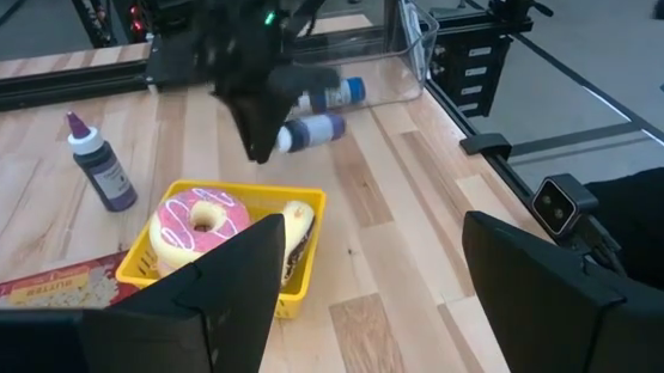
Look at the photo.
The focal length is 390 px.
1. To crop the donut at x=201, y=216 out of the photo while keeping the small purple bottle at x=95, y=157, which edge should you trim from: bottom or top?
bottom
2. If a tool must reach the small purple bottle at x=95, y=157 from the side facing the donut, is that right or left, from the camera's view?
right
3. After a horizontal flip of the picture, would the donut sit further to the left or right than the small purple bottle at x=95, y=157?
left
